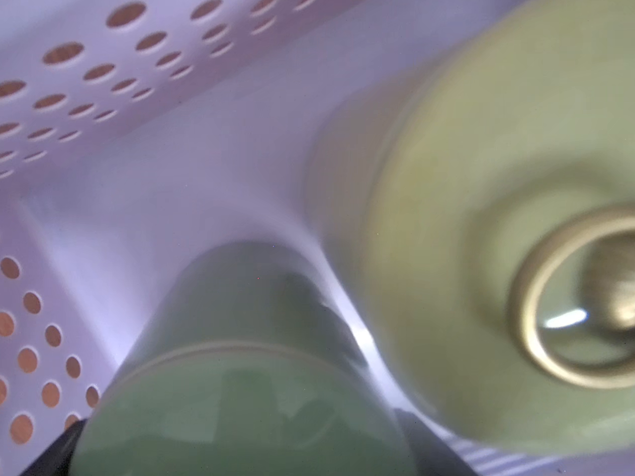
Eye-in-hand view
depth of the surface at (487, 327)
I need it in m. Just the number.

0.065

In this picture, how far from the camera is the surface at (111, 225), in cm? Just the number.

13.4

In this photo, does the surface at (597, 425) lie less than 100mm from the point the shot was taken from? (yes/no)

yes

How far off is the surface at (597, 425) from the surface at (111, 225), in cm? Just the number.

15.8

